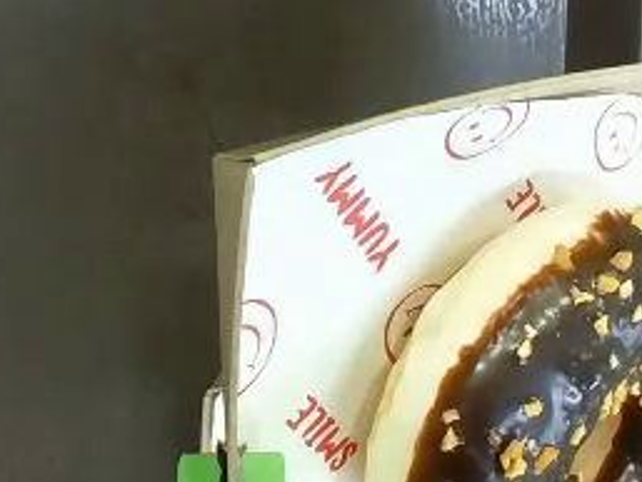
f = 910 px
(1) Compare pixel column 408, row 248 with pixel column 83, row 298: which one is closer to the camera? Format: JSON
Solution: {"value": "pixel column 408, row 248"}
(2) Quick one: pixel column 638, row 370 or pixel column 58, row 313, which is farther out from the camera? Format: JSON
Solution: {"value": "pixel column 58, row 313"}
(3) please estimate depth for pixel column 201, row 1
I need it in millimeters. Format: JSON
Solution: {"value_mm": 277}
